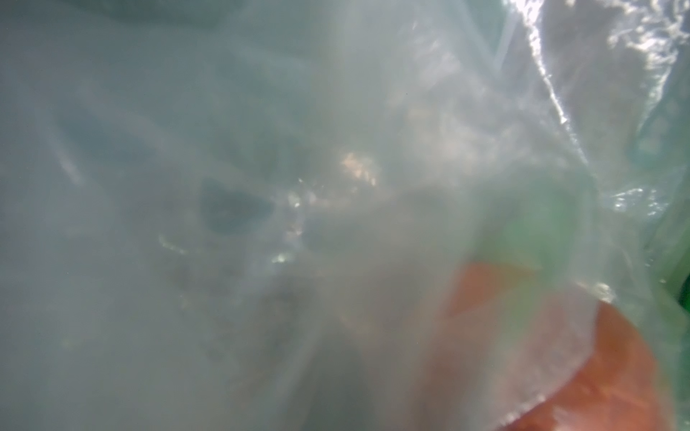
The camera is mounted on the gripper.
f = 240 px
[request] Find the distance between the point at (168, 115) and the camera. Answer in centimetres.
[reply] around 6.5 cm
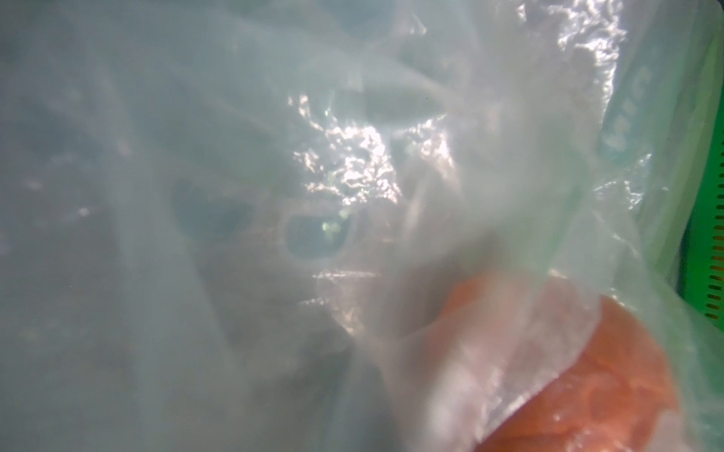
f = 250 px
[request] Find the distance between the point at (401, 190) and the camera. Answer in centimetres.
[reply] around 7.5 cm
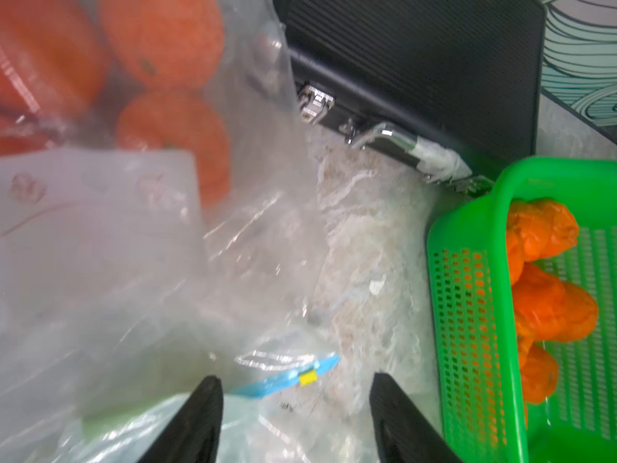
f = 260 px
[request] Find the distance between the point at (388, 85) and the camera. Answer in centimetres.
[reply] around 20.3 cm
